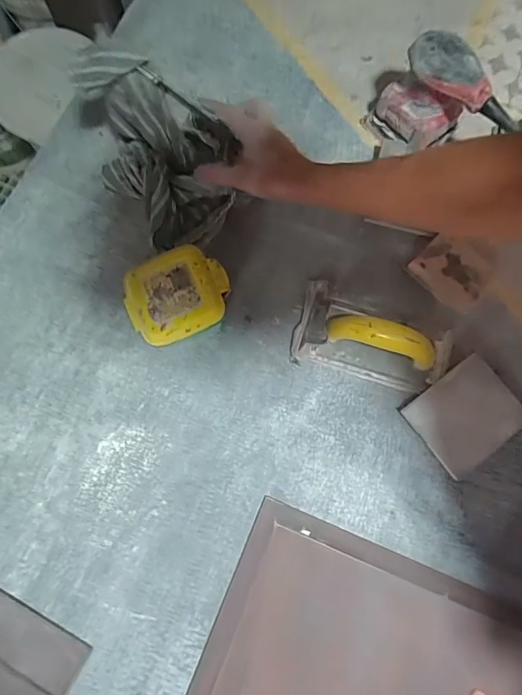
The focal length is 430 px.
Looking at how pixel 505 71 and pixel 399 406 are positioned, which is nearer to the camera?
pixel 399 406

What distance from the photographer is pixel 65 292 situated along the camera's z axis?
1.819 ft

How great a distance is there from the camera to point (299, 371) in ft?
1.755

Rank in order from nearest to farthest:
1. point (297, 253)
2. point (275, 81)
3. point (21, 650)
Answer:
point (21, 650) < point (297, 253) < point (275, 81)

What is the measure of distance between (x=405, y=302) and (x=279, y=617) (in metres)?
0.406

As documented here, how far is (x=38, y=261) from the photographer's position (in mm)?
558

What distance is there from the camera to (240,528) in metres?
0.486

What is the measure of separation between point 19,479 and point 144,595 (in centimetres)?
19.2

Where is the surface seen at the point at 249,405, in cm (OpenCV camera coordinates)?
(-1.4, 7.1, 52.2)

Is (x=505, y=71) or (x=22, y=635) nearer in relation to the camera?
(x=22, y=635)

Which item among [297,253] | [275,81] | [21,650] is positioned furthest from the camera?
[275,81]

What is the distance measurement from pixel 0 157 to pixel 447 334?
1.587m

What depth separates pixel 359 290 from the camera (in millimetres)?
569

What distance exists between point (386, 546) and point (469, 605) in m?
0.102

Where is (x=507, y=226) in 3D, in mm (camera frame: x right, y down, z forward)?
(223, -109, 389)

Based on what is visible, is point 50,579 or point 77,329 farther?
point 77,329

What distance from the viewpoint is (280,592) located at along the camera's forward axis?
479 millimetres

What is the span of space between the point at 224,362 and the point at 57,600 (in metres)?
0.316

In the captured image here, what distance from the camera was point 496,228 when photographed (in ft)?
1.298

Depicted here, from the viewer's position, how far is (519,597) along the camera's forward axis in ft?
1.567

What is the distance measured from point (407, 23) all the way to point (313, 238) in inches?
17.05

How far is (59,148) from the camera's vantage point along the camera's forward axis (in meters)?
0.614

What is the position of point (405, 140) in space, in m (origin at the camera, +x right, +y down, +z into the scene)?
(0.205, -0.292, 0.606)
